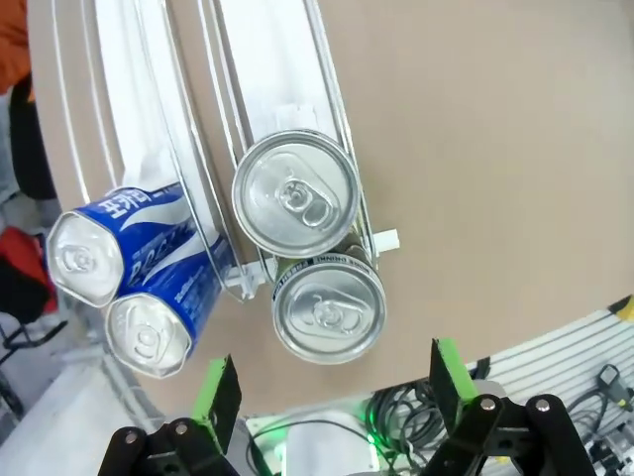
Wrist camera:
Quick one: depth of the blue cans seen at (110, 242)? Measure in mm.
The blue cans seen at (110, 242) sits about 156 mm away.

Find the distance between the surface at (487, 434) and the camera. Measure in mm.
Close to 82 mm.

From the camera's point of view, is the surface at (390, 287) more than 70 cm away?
no

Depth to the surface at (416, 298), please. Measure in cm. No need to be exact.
33 cm or so.

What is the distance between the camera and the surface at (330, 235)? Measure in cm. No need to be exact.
Roughly 15 cm from the viewpoint.

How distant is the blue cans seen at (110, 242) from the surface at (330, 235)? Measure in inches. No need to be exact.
roughly 4 in

